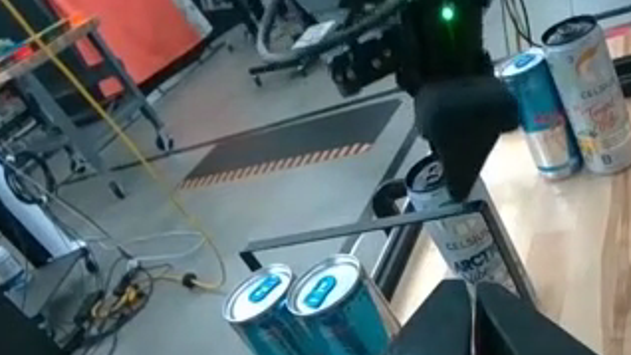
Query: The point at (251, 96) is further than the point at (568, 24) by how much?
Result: 4.06 m behind.
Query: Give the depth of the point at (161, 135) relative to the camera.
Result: That's 4.67 m.
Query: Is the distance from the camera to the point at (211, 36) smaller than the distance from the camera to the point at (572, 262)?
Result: No
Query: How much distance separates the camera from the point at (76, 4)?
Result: 5.03 m, roughly.
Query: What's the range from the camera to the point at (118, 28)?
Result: Roughly 5.20 m from the viewpoint.
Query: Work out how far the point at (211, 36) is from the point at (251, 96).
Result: ~1.34 m
